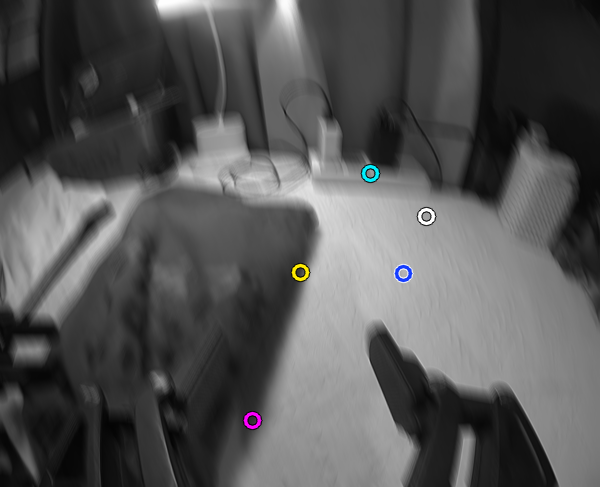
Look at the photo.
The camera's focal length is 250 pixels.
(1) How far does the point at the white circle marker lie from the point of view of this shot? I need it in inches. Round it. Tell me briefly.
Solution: Roughly 12 inches.
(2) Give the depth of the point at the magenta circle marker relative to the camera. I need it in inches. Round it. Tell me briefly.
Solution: Around 5 inches.
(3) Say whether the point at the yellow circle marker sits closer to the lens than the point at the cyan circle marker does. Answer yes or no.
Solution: Yes.
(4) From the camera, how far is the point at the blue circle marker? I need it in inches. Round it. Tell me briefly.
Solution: 9 inches or so.
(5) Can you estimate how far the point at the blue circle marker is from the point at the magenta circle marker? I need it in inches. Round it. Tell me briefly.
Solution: That's roughly 8 inches.
